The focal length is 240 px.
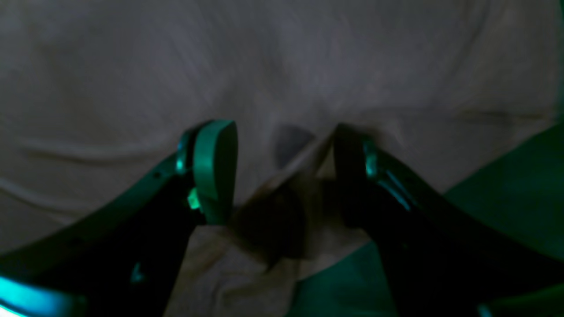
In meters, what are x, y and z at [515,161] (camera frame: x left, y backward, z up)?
(-0.120, -0.124, -0.001)

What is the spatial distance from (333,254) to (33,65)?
0.293 meters

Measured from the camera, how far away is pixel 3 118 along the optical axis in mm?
229

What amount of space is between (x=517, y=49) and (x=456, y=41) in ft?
0.089

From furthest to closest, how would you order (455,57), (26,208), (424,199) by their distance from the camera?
(26,208) → (455,57) → (424,199)

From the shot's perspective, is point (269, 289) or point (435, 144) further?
point (269, 289)

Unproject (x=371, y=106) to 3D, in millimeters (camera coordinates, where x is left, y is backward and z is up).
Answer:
(-51, -140, 30)

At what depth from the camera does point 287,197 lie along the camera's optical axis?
0.552 ft

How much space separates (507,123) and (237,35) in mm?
158

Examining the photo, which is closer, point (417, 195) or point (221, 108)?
point (417, 195)

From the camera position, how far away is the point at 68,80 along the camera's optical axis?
0.656ft

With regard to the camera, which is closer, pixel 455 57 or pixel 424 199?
pixel 424 199

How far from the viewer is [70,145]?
0.219m

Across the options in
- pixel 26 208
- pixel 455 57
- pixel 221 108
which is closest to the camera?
pixel 455 57

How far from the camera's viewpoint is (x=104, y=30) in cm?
17.9

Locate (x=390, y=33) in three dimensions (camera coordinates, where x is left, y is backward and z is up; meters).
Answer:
(-0.058, -0.129, 0.067)

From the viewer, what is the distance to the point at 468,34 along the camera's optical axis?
118mm

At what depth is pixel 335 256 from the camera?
0.168m

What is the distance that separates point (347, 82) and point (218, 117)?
0.295 feet

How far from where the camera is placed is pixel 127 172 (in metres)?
0.209

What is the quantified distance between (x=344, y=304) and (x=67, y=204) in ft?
0.916

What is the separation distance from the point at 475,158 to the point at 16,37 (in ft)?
1.141

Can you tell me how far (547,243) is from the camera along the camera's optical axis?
0.415 ft
